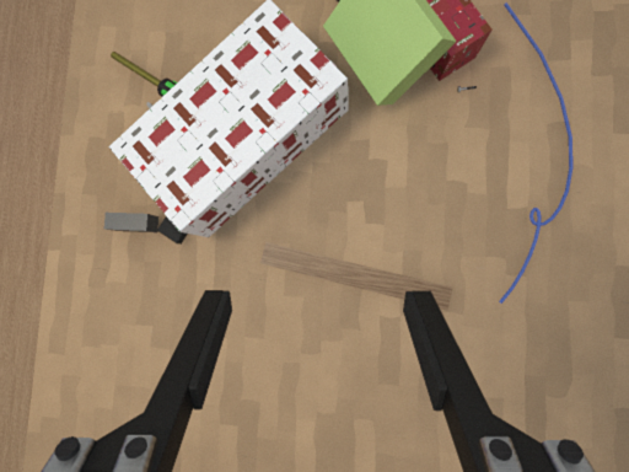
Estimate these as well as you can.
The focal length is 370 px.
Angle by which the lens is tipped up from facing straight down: 7°
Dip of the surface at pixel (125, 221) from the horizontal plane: 0°
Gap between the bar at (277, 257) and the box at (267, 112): 5.1 centimeters
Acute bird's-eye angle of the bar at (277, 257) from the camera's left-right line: 14°
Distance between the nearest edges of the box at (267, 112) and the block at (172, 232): 0.9 centimeters
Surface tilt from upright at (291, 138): 1°
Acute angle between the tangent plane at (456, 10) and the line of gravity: 90°
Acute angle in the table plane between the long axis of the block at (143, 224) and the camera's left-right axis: 3°
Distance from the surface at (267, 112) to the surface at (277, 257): 15.7 centimeters
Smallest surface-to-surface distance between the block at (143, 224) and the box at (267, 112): 3.0 centimeters
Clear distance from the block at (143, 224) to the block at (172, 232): 0.6 centimeters
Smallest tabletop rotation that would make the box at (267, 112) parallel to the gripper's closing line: 42°
